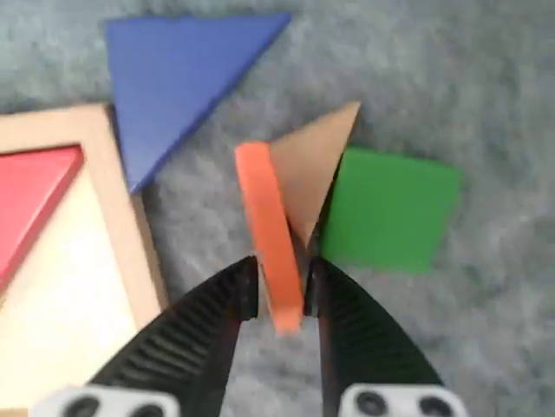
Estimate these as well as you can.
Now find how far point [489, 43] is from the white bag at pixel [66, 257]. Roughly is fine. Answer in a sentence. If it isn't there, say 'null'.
null
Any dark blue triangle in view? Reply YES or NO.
YES.
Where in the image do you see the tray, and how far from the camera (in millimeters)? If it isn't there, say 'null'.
[130, 226], 119 millimetres
